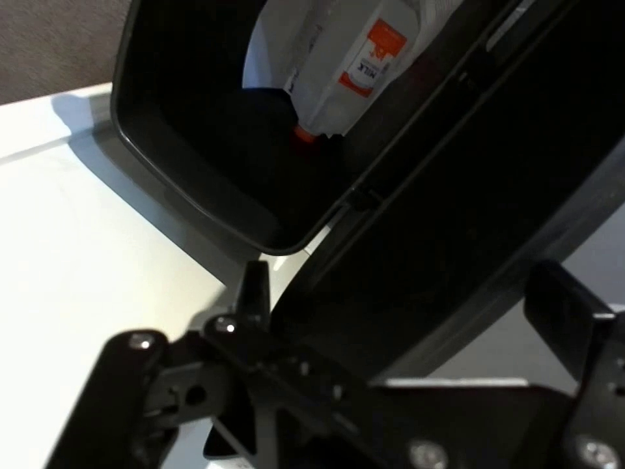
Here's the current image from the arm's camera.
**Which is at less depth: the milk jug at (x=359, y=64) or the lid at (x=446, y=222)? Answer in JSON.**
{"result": "lid"}

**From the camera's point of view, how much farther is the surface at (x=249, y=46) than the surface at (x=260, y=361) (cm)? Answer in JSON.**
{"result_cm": 66.8}

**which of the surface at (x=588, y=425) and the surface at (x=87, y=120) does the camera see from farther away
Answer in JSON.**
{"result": "surface at (x=87, y=120)"}

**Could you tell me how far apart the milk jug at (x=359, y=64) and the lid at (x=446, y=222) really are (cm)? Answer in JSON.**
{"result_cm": 42.4}

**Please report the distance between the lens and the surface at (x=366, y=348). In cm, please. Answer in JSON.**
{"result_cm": 35.0}

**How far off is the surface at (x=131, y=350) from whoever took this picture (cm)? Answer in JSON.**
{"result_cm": 10.3}

